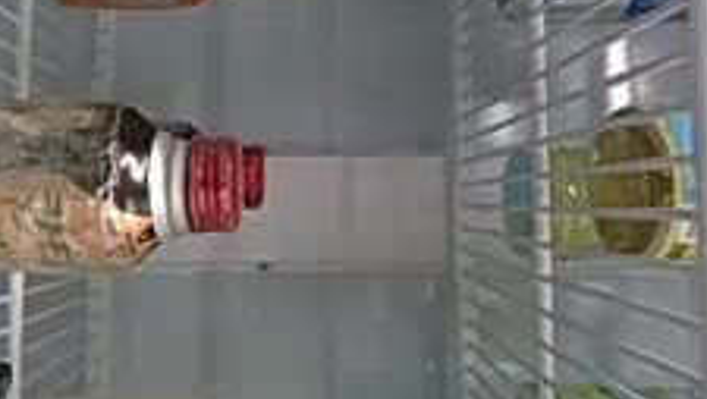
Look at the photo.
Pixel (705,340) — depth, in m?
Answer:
around 0.212 metres
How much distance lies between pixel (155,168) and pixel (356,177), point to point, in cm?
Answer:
around 30.3 centimetres
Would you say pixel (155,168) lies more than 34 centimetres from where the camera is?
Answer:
no
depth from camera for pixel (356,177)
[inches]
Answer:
around 21.3 inches
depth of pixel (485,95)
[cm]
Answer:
around 51.7 centimetres
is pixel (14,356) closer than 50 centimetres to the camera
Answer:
yes
